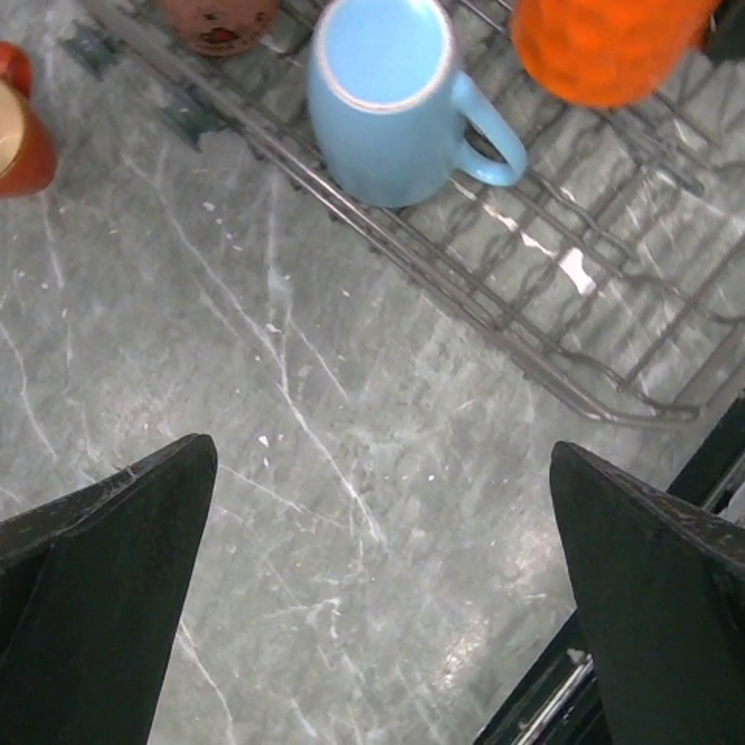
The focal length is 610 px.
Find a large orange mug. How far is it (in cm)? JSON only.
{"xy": [596, 53], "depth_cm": 26.8}
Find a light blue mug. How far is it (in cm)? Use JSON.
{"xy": [393, 100], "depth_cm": 25.1}
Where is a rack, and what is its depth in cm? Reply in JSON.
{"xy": [655, 252], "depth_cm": 36.4}
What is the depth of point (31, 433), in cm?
36.5
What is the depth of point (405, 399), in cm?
36.4
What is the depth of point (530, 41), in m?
0.284
